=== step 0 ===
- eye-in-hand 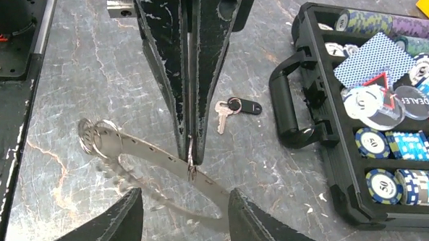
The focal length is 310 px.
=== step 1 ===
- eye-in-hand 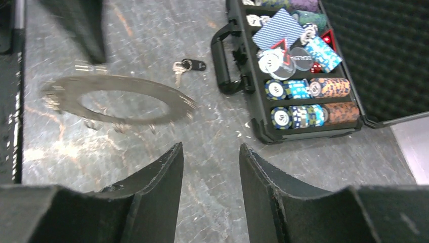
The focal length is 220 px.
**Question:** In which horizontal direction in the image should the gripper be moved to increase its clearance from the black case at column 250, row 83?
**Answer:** left

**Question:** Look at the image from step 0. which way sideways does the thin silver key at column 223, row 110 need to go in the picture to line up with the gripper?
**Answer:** left

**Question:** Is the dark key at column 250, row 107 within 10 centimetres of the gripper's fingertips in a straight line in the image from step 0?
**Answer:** No.

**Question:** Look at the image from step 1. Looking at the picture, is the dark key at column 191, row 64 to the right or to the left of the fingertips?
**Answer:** left

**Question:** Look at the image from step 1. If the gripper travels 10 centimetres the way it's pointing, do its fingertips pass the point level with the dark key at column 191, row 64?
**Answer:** No.

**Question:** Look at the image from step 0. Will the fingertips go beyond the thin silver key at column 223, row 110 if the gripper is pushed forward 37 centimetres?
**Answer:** Yes.

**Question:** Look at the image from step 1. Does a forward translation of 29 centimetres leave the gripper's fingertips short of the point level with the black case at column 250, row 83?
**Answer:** No.

